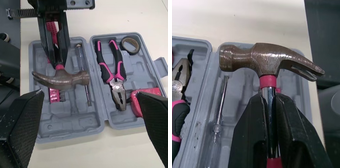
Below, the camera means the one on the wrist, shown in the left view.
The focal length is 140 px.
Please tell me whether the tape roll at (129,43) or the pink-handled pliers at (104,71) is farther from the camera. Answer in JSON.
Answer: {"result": "tape roll"}
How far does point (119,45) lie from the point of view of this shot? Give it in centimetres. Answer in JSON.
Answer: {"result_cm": 31.3}
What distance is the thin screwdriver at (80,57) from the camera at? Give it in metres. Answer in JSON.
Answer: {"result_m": 0.282}
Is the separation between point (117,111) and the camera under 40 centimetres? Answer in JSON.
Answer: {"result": true}
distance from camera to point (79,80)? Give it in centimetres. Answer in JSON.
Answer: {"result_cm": 17.6}
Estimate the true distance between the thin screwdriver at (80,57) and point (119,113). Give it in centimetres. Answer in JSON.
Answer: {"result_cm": 13.4}
